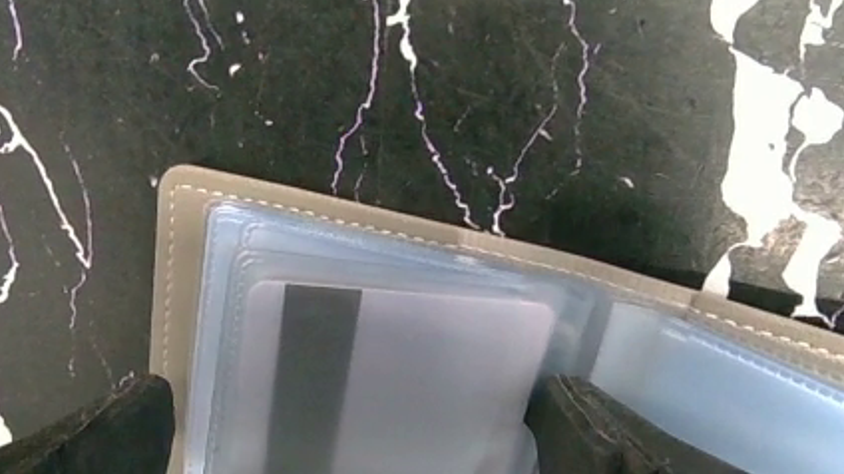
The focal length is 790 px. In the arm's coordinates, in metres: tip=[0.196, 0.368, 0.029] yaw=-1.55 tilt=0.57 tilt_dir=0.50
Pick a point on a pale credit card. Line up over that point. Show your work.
Pale credit card: at (395, 455)
Spot straight below the gripper: (353, 390)
Error right in the picture ≈ 0.010 m
Error up in the picture ≈ -0.008 m
Picture right, in the arm's axes = (cos(yaw), sin(yaw)) = (cos(-1.55), sin(-1.55)) = (0.021, -1.000)
Picture up, in the arm's axes = (-sin(yaw), cos(yaw)) = (1.000, 0.021)
Move = error right × picture right + error up × picture up = 0.010 × (0.021, -1.000) + (-0.008) × (1.000, 0.021) = (-0.008, -0.010) m
Target = tip + move = (0.196, 0.368) + (-0.008, -0.010) = (0.188, 0.358) m
Length of the move = √((-0.008)² + (-0.010)²) = 0.013 m
Lined up already (within 0.02 m)? 0.013 < 0.02, so yes
